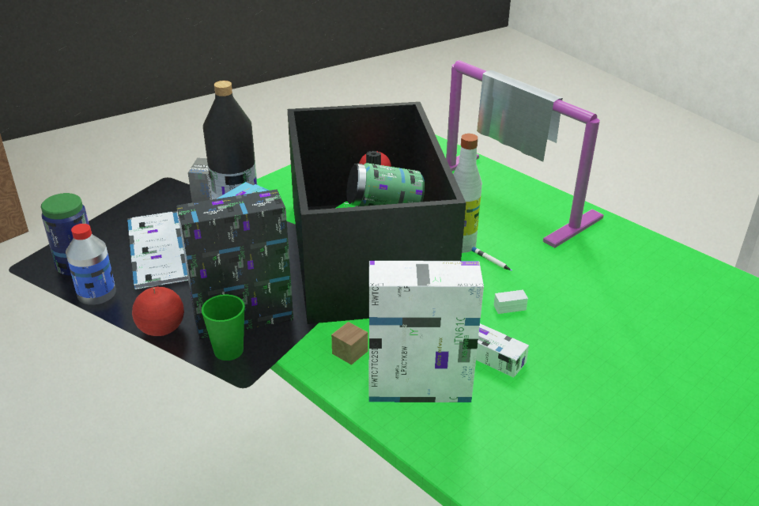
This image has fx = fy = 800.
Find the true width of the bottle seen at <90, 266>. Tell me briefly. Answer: My estimate is 0.06 m.
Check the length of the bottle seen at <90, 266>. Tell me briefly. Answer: around 0.14 m
